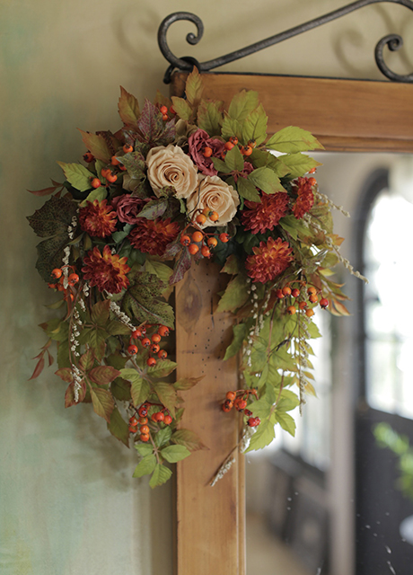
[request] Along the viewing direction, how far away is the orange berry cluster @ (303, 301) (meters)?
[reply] 0.649m
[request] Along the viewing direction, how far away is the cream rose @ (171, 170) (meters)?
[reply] 0.599m
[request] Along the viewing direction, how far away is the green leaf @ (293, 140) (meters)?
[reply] 0.624m
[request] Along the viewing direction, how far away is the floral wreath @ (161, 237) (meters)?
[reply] 0.621m
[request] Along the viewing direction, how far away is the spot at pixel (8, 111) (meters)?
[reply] 0.705m
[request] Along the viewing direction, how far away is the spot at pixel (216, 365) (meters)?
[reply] 0.704m
